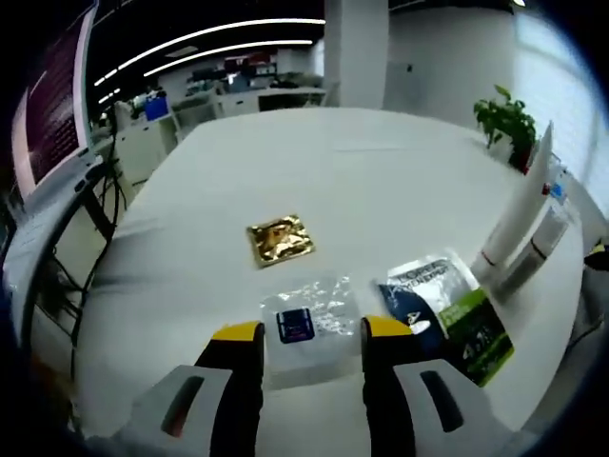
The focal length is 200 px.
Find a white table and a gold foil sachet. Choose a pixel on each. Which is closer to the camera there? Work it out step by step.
White table: at (381, 181), depth ≈ 32.2 cm
Gold foil sachet: at (281, 240), depth ≈ 22.3 cm
Comparison: 22.3 < 32.2
Closer to the camera: gold foil sachet
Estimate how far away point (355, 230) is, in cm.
23.3
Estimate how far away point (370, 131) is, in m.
0.562
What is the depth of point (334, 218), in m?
0.250
